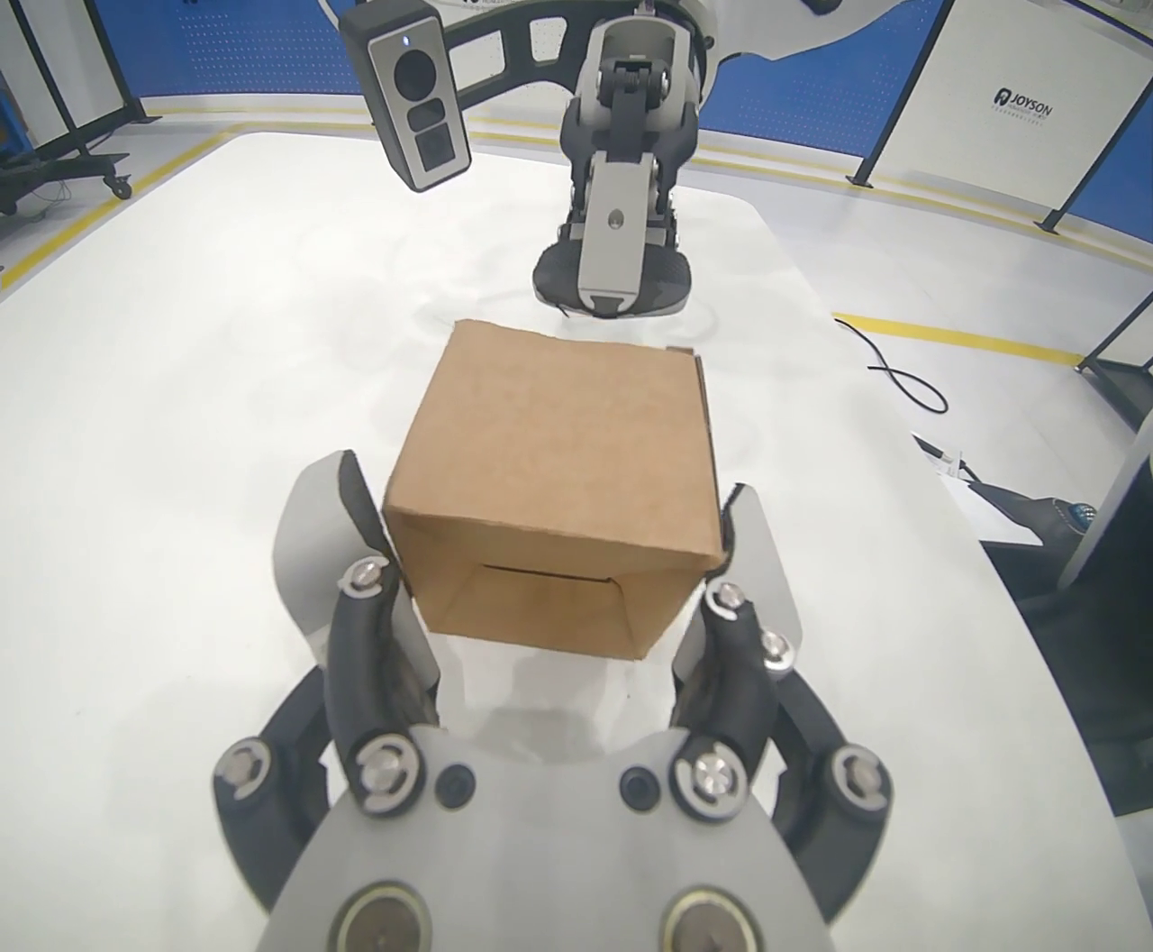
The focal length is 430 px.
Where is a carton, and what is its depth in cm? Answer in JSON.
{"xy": [558, 452], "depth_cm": 10.5}
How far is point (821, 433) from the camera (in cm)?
25.9
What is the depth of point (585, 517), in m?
0.096
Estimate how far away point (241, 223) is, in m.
0.331
